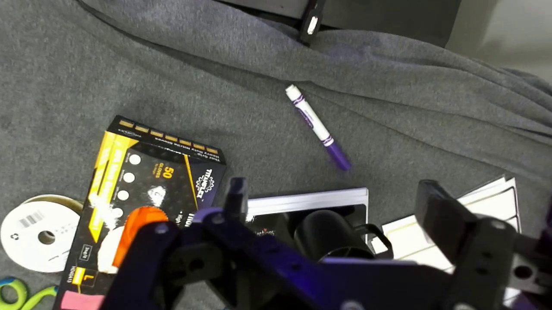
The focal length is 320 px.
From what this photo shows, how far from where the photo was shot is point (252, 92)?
39.8 cm

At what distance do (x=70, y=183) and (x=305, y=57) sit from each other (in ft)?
1.108

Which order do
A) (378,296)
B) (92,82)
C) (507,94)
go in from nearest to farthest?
(378,296) < (92,82) < (507,94)

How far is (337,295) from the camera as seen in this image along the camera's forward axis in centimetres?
7.2

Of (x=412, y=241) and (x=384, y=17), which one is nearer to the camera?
(x=384, y=17)

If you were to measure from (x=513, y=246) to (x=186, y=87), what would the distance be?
36.4cm

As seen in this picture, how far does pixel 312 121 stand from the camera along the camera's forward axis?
1.350ft

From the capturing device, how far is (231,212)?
123 mm

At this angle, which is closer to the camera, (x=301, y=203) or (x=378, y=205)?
(x=301, y=203)

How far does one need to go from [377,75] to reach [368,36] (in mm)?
49

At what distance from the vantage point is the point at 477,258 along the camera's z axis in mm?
89

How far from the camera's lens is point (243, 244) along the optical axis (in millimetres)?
94

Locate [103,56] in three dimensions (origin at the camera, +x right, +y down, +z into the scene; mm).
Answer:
(-203, -119, 374)

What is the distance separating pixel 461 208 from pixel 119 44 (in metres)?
0.380

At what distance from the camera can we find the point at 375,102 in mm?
417

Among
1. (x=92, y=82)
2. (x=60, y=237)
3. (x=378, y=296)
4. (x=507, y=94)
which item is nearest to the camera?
(x=378, y=296)

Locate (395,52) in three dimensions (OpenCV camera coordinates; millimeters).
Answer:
(149, -131, 395)

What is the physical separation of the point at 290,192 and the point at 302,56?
18.4cm

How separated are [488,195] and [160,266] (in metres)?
0.532

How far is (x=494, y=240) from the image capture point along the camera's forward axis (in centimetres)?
10.0

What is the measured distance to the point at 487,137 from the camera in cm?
45.8

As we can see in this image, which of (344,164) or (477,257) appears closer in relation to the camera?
(477,257)

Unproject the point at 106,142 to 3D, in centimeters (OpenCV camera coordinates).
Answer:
(-17.5, -1.5, 32.8)
